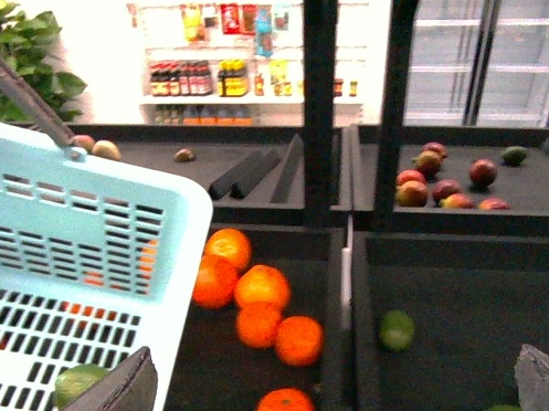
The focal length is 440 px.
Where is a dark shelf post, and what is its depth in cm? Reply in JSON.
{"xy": [319, 8], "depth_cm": 65.2}
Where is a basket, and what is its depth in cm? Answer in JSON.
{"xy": [70, 249], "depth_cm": 46.3}
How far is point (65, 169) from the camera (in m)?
0.388
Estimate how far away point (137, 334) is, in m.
0.507
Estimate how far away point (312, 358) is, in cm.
63.7
